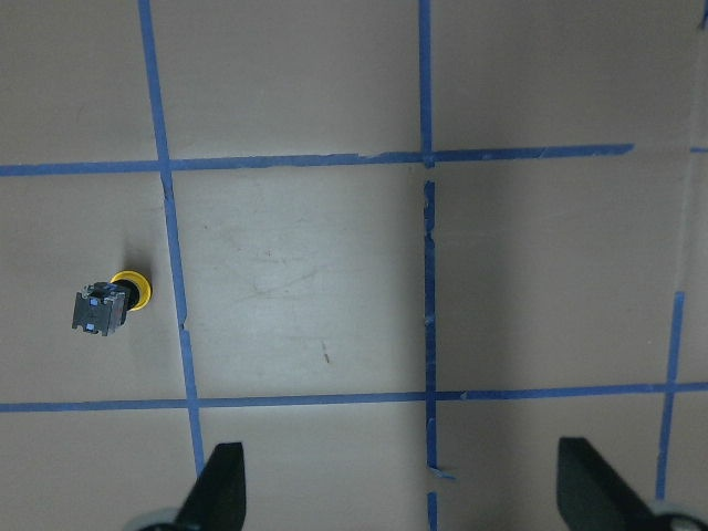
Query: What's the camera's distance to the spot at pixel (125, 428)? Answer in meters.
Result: Approximately 0.530 meters.
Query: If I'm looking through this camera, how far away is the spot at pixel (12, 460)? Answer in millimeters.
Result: Approximately 538 millimeters.
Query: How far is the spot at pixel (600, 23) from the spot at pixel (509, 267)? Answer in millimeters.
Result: Approximately 225 millimeters.
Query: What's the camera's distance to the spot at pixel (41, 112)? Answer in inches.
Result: Approximately 18.1 inches.
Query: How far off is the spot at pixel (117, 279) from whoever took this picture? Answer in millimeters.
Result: Approximately 484 millimeters.
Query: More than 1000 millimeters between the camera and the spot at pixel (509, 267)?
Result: Nope.
